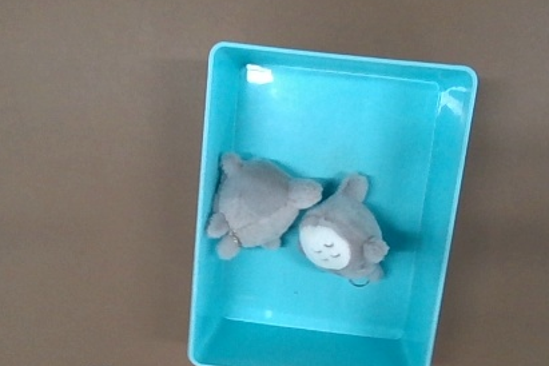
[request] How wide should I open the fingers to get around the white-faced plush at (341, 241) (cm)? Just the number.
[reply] 8.4
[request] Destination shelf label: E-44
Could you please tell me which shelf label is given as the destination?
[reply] E-44
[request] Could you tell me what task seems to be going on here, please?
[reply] It looks like soft toys are being placed into or picked out of a bin.
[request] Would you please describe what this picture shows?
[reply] Two fuzzy gray plush toys, one with a white sleepy face showing, lie in a turquoise plastic bin on a brown surface.
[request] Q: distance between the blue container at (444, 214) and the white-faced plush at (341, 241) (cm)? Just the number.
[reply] 10.4
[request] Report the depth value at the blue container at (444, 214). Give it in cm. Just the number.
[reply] 50.5
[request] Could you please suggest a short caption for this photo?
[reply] Plush toys in a bin
